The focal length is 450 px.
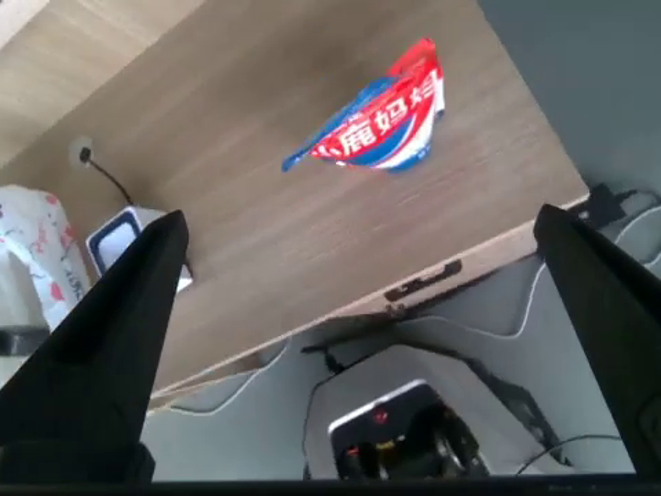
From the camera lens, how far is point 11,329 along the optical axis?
0.610m

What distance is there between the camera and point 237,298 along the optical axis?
55.5cm

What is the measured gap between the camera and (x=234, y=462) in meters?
1.325

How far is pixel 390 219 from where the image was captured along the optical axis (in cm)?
49.5

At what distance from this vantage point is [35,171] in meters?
0.727

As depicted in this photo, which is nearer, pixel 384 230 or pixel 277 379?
pixel 384 230

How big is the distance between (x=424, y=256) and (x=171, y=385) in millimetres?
362

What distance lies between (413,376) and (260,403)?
52.2 cm

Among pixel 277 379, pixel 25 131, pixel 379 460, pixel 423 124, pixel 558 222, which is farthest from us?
pixel 277 379

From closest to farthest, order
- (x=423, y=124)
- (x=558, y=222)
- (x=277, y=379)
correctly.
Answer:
1. (x=558, y=222)
2. (x=423, y=124)
3. (x=277, y=379)

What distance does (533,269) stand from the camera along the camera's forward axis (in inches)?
43.50

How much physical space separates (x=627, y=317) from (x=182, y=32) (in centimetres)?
68.6

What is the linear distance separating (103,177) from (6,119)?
0.172 meters

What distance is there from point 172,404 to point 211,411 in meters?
0.151

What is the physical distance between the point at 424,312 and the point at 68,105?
36.15 inches

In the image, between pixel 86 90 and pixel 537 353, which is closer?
pixel 86 90

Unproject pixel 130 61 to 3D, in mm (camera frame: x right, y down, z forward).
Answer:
(-294, -274, 651)

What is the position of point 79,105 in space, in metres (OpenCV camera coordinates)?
(-0.395, -0.224, 0.696)

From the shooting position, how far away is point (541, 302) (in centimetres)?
109.5

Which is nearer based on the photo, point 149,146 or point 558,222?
point 558,222

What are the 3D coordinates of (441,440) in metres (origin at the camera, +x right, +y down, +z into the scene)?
(0.247, 0.429, 1.005)

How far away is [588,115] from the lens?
1047 mm

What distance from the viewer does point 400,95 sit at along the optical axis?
37.9 cm
